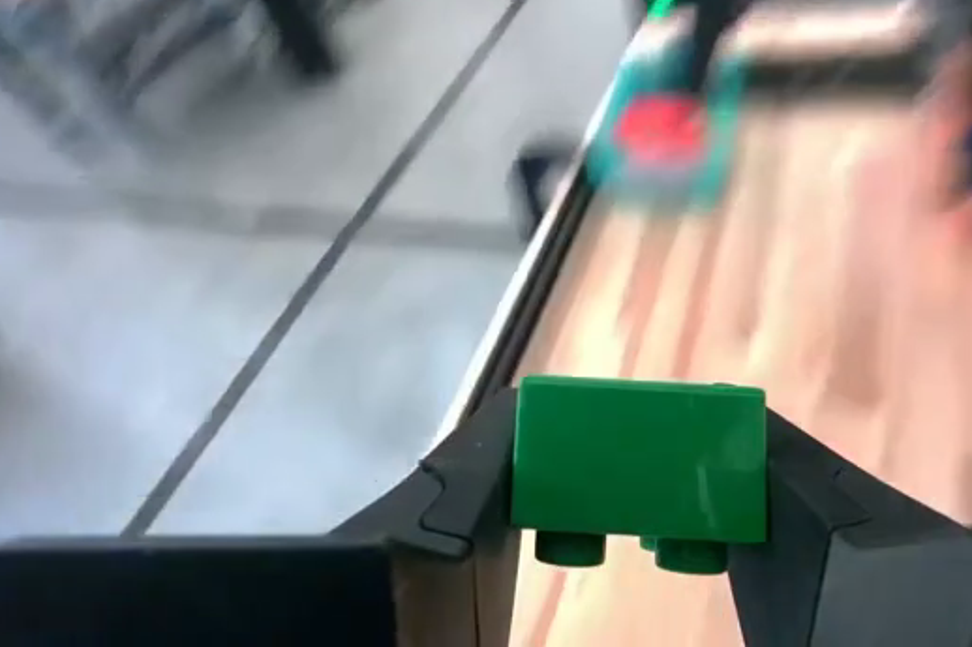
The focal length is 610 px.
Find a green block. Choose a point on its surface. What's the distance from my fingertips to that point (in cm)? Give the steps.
Where the fingertips would meet: at (617, 421), depth ~ 11.0 cm
Green block: at (638, 451), depth ~ 8.1 cm
Forward = object depth - fingertip depth = 8.1 - 11.0 = -2.9 cm
Right of the fingertips ~ 0.0 cm
Down from the fingertips ~ -0.1 cm
Total distance = sqrt(forward**2 + right**2 + down**2) = sqrt((-2.9)**2 + 0.0**2 + (-0.1)**2) = 2.9 cm
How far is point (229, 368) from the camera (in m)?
2.025
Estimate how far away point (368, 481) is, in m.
1.568
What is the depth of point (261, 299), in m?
2.239
